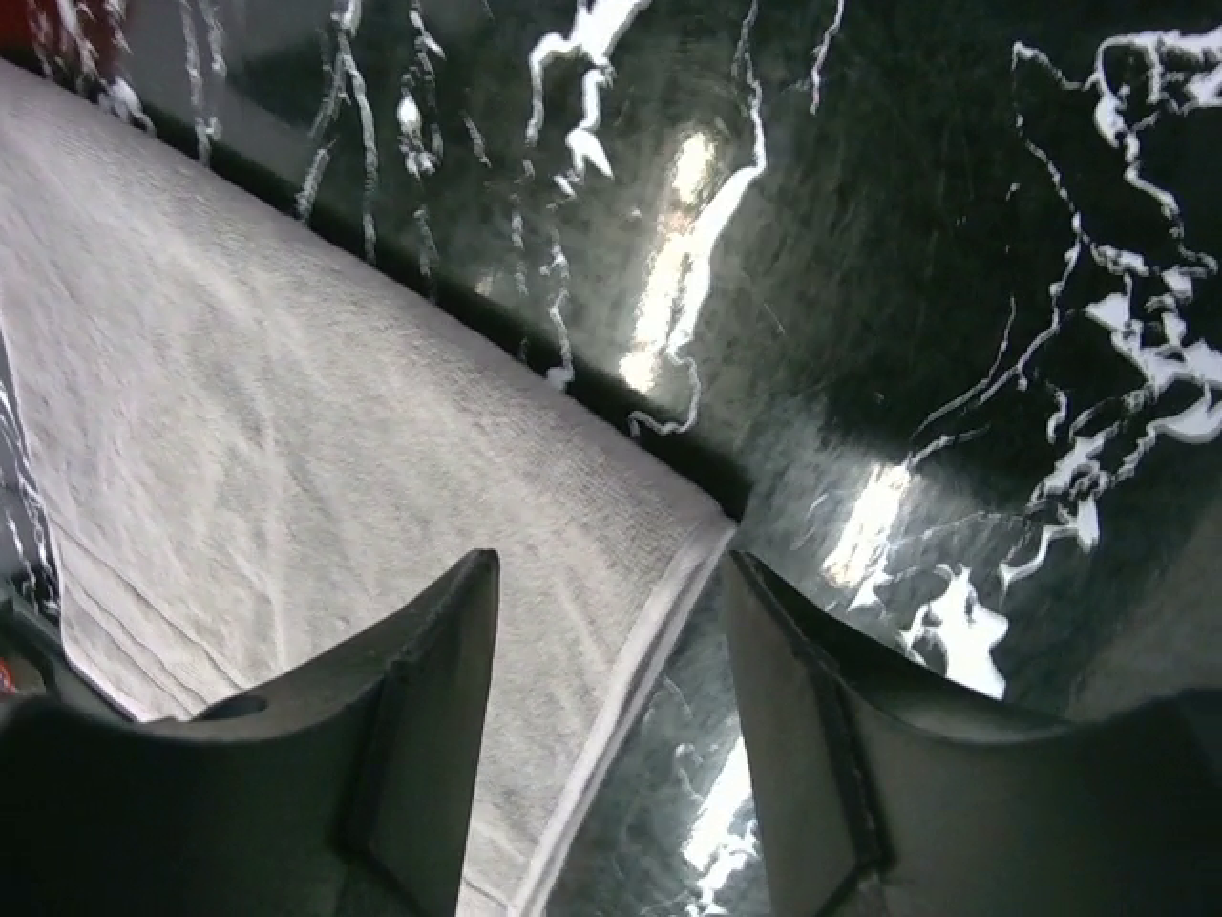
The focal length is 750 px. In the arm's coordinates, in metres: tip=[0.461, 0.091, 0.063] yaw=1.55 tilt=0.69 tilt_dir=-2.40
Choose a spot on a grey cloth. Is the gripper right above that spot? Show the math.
Grey cloth: at (270, 438)
Spot straight below the gripper: (707, 478)
Error right in the image ≈ -0.174 m
Error up in the image ≈ -0.020 m, ignoring height (the point only appears above the landing spot because of the viewpoint)
Image right, in the arm's axes = (cos(yaw), sin(yaw)) = (cos(1.55), sin(1.55)) = (0.021, 1.000)
Image up, in the arm's axes = (-sin(yaw), cos(yaw)) = (-1.000, 0.021)
Move = error right × image right + error up × image up = -0.174 × (0.021, 1.000) + (-0.020) × (-1.000, 0.021) = (0.016, -0.174) m
Goal = tip + move = (0.461, 0.091) + (0.016, -0.174) = (0.477, -0.083) m
Length of the move = √(0.016² + (-0.174)²) = 0.175 m
Lined up (within 0.02 m)? 0.175 ≥ 0.02, so no
